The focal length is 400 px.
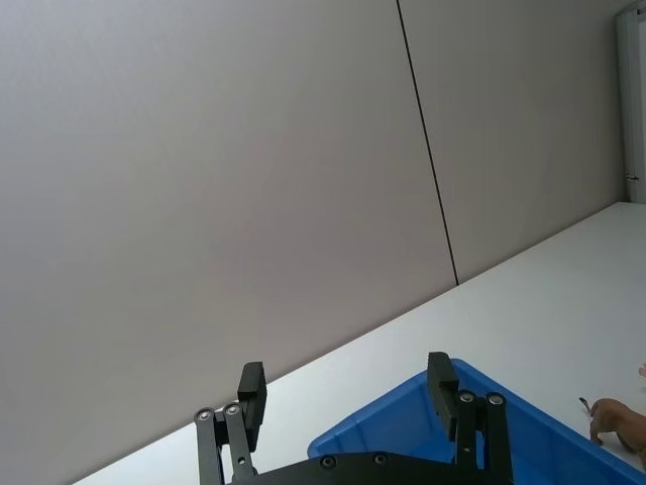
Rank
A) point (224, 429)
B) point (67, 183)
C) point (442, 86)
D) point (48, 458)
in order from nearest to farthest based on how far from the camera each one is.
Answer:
point (224, 429) < point (67, 183) < point (48, 458) < point (442, 86)

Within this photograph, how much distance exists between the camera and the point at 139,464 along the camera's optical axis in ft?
1.576

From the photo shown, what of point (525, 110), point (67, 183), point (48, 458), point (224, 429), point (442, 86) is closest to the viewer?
point (224, 429)

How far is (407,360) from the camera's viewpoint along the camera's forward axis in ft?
1.743

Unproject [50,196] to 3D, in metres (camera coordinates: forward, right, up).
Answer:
(0.435, -0.302, 0.044)

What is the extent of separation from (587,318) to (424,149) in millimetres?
321

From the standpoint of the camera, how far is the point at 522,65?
650 millimetres

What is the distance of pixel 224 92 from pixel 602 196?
0.734m

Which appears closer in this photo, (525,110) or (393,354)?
(393,354)

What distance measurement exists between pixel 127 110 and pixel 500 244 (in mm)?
615

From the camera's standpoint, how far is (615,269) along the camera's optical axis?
588mm

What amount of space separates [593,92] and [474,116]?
10.50 inches

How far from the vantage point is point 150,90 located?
45.8cm

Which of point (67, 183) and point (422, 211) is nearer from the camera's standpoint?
point (67, 183)

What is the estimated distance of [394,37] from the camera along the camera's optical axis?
1.853 feet

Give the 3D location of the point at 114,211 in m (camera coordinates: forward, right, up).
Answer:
(0.462, -0.245, 0.029)

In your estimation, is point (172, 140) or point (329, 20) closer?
point (172, 140)

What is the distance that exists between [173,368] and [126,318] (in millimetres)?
90

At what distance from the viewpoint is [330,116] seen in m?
0.547

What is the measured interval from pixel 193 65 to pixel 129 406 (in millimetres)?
431

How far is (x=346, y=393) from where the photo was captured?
0.502 m

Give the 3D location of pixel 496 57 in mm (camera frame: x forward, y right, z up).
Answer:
(629, 273, 286)

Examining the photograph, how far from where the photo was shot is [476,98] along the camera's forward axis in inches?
24.85
